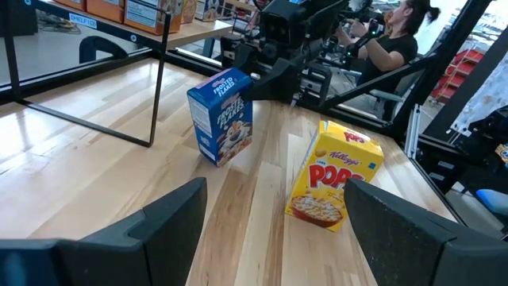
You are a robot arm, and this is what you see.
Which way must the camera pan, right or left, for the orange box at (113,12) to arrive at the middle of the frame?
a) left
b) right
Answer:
a
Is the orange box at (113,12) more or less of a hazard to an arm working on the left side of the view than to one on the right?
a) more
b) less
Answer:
a
